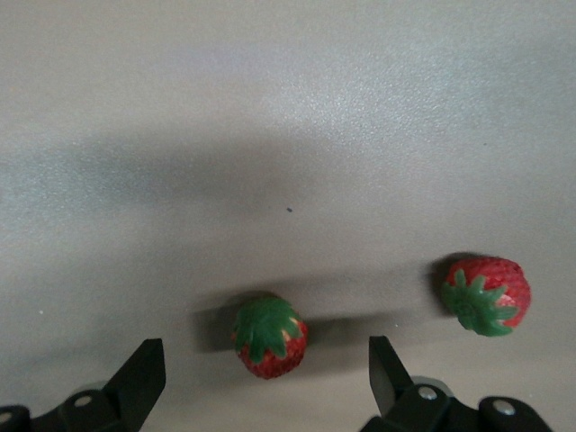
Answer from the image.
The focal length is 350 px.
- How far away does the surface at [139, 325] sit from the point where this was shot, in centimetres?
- 16.0 centimetres
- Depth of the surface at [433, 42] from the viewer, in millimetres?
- 138 millimetres
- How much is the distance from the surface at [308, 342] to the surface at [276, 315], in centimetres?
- 3.3 centimetres
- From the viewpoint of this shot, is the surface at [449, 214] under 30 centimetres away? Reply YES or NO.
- YES
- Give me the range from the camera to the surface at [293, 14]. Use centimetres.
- 13.5 centimetres
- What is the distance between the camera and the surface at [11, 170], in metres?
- 0.145 metres
